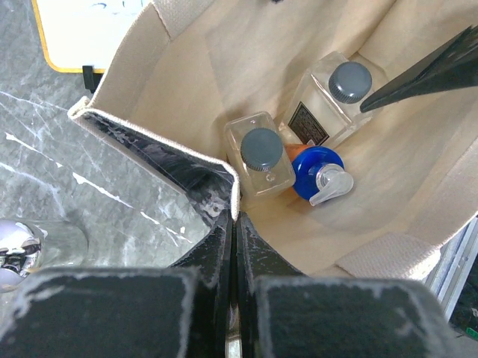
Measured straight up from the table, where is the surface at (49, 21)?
~6.3 centimetres.

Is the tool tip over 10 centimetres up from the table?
Yes.

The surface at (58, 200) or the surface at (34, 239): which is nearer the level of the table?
The surface at (58, 200).

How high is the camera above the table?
~41.3 centimetres.

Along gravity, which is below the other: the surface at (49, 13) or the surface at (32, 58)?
The surface at (32, 58).

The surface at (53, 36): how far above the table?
~5.3 centimetres.

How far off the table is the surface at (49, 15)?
~6.6 centimetres.

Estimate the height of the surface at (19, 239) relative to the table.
~11.9 centimetres.

